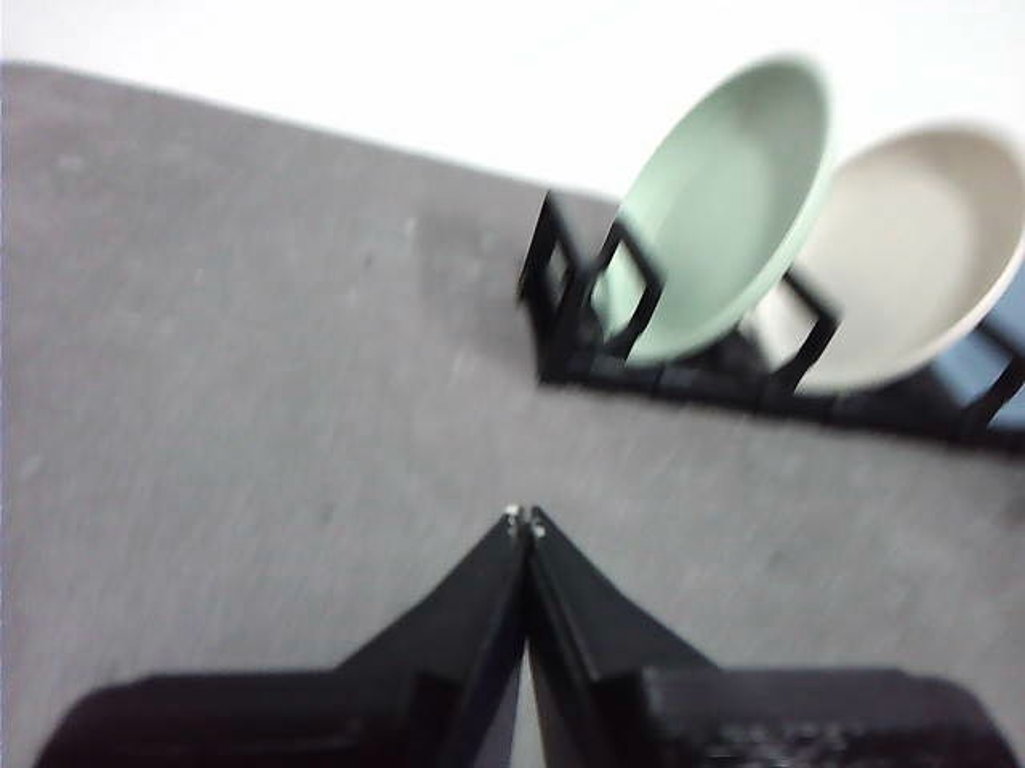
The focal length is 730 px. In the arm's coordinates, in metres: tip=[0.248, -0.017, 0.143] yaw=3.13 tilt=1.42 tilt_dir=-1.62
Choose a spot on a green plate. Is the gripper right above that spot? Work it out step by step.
Green plate: pixel (729, 200)
Where the gripper would land: below the picture
Gap right in the picture ~ 0.137 m
Gap up in the picture ~ 0.367 m
Picture right, in the arm's axes = (cos(yaw), sin(yaw)) = (cos(3.13), sin(3.13)) = (-1.000, 0.012)
Picture up, in the arm's axes = (-sin(yaw), cos(yaw)) = (-0.012, -1.000)
Move = gap right * picture right + gap up * picture up = 0.137 * (-1.000, 0.012) + 0.367 * (-0.012, -1.000) = (-0.141, -0.365) m
Goal = tip + move = (0.248, -0.017) + (-0.141, -0.365) = (0.107, -0.382) m
Distance to move = sqrt((-0.141)**2 + (-0.365)**2) = 0.391 m
Lined up (within 0.02 m)? 0.391 >= 0.02, so no
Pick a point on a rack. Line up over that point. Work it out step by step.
Rack: pixel (705, 376)
Where the gripper would land: below the picture
Gap right in the picture ~ 0.145 m
Gap up in the picture ~ 0.300 m
Picture right, in the arm's axes = (cos(yaw), sin(yaw)) = (cos(3.13), sin(3.13)) = (-1.000, 0.012)
Picture up, in the arm's axes = (-sin(yaw), cos(yaw)) = (-0.012, -1.000)
Move = gap right * picture right + gap up * picture up = 0.145 * (-1.000, 0.012) + 0.300 * (-0.012, -1.000) = (-0.149, -0.298) m
Goal = tip + move = (0.248, -0.017) + (-0.149, -0.298) = (0.099, -0.315) m
Distance to move = sqrt((-0.149)**2 + (-0.298)**2) = 0.333 m
Lined up to begin with (within 0.02 m)? 0.333 >= 0.02, so no
